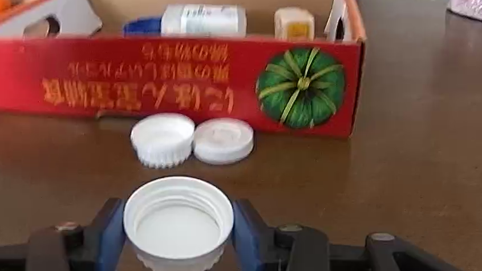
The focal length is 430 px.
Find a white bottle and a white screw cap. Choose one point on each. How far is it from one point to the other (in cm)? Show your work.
White bottle: at (204, 21), depth ~ 41.1 cm
White screw cap: at (177, 224), depth ~ 13.7 cm
Gap across the image ~ 12.6 cm
Depth gap = 41.1 - 13.7 = 27.4 cm
Distance = sqrt(gap across the image**2 + depth gap**2) = sqrt(12.6**2 + 27.4**2) = 30.2 cm
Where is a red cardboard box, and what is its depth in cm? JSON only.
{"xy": [165, 90], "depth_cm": 30.1}
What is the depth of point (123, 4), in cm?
52.6
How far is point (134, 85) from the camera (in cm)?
30.7
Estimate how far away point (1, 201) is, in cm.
24.9
